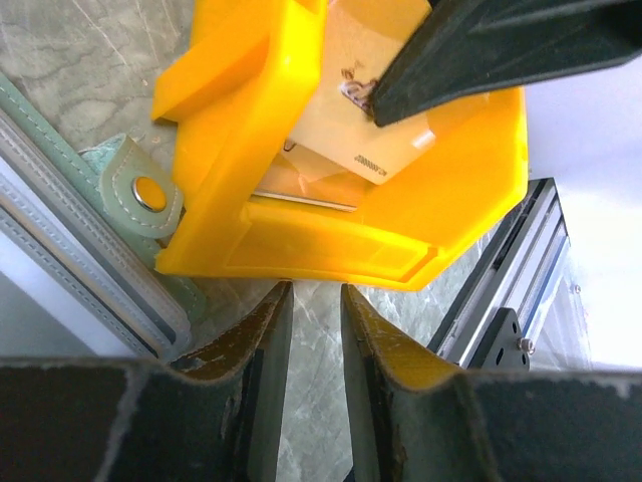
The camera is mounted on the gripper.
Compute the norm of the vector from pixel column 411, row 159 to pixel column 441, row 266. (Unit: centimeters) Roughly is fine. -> about 5 cm
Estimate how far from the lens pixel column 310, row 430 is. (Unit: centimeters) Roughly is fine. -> about 18 cm
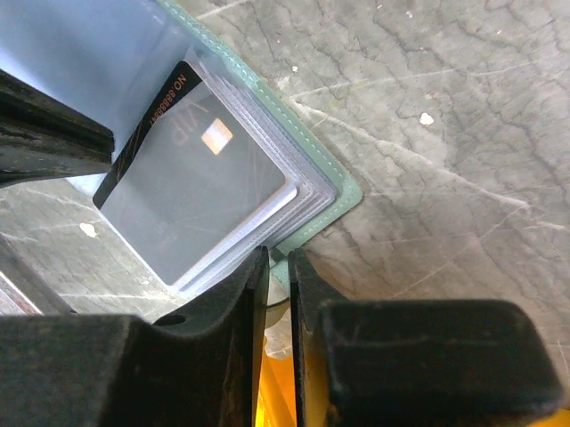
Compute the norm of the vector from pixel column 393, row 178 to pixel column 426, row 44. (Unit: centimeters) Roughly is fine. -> about 5 cm
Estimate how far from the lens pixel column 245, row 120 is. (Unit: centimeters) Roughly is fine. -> about 12 cm
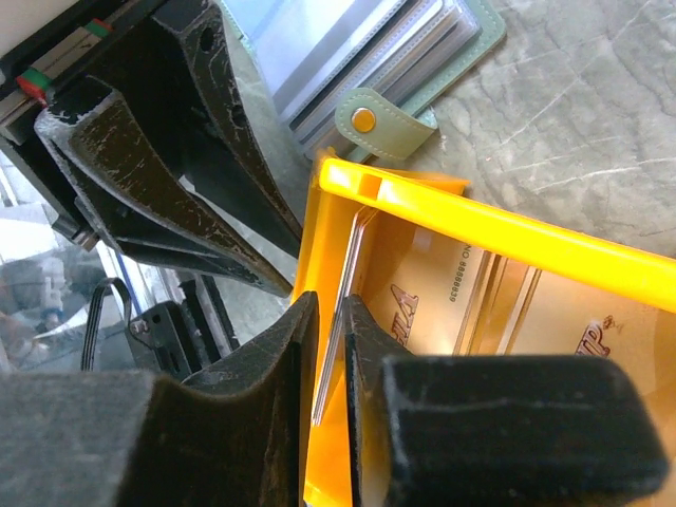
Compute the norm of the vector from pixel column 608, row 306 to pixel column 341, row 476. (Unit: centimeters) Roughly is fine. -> about 11 cm
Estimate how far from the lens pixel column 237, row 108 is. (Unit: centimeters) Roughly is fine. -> about 16 cm
